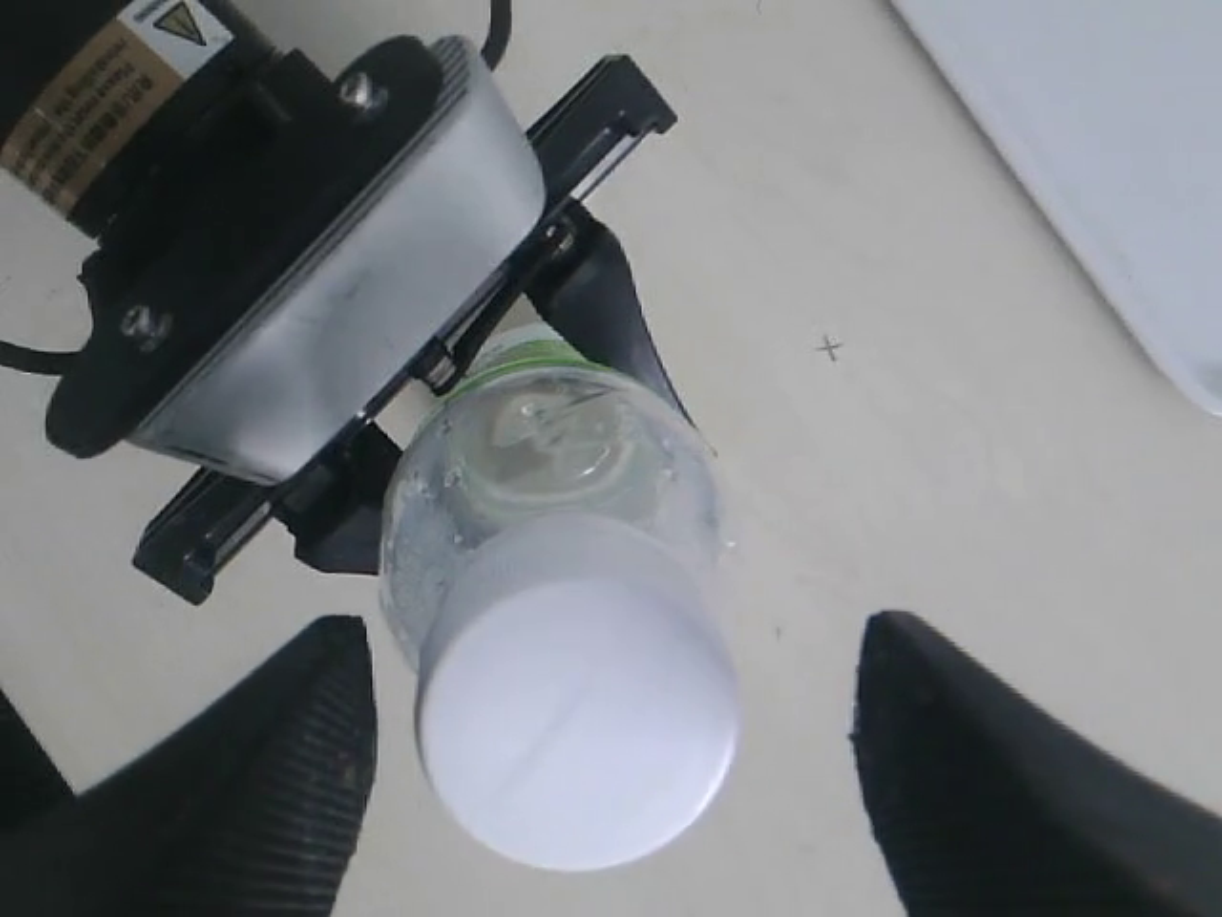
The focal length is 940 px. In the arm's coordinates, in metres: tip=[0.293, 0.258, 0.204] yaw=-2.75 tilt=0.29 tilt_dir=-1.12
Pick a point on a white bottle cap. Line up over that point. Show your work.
White bottle cap: pixel (579, 702)
Where the gripper would land: (619, 686)
Error right in the picture ≈ -0.005 m
Error up in the picture ≈ 0.000 m
Picture right, in the arm's axes = (cos(yaw), sin(yaw)) = (cos(-2.75), sin(-2.75)) = (-0.924, -0.382)
Picture up, in the arm's axes = (-sin(yaw), cos(yaw)) = (0.382, -0.924)
Move = error right × picture right + error up × picture up = -0.005 × (-0.924, -0.382) + 0.000 × (0.382, -0.924) = (0.005, 0.002) m
Goal = tip + move = (0.293, 0.258) + (0.005, 0.002) = (0.298, 0.260) m
Length of the move = √(0.005² + 0.002²) = 0.005 m
Lined up to begin with (within 0.02 m)? 0.005 < 0.02, so yes
